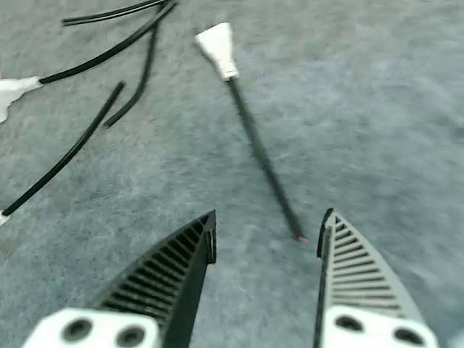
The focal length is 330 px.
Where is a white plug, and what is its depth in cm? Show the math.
Location: (214, 40)
Opposite edges: (211, 28), (235, 76)
Span in the image = sqrt((235 - 211)^2 + (76 - 28)^2) = 54 px
True span: about 3.7 cm
Distance from the camera = focal length * true span / span in the image = 330 * 3.7 / 54 = 22.6 cm
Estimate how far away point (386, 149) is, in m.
0.194
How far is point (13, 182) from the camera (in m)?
0.253
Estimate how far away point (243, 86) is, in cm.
22.7
